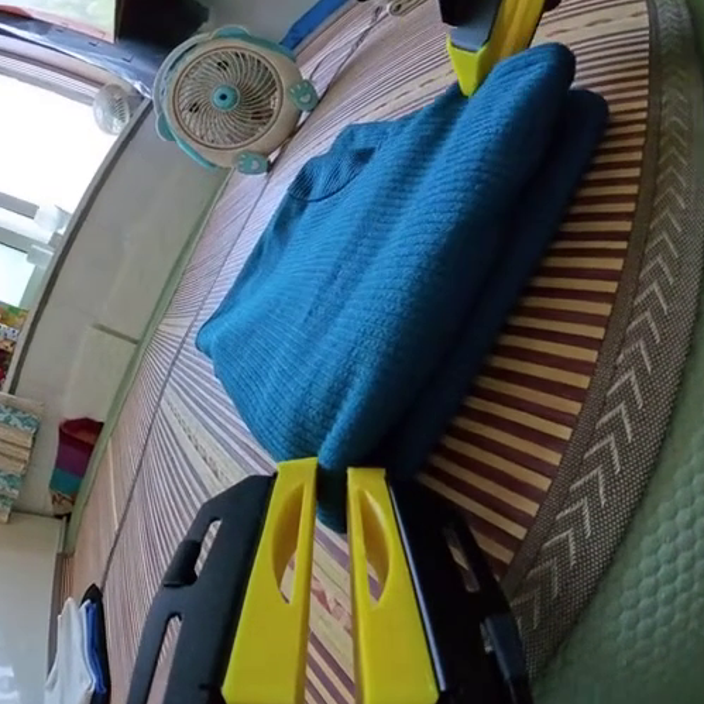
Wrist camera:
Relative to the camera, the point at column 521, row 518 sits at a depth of 18.1 centimeters.
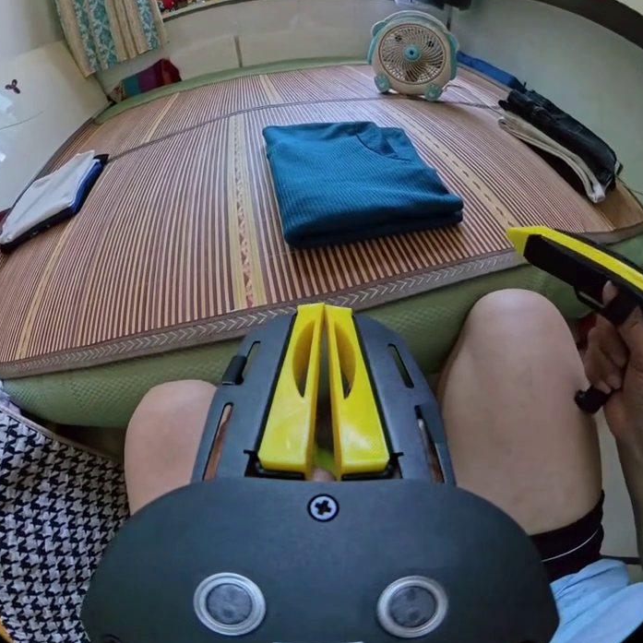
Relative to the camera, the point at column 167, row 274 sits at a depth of 42.2 centimeters.
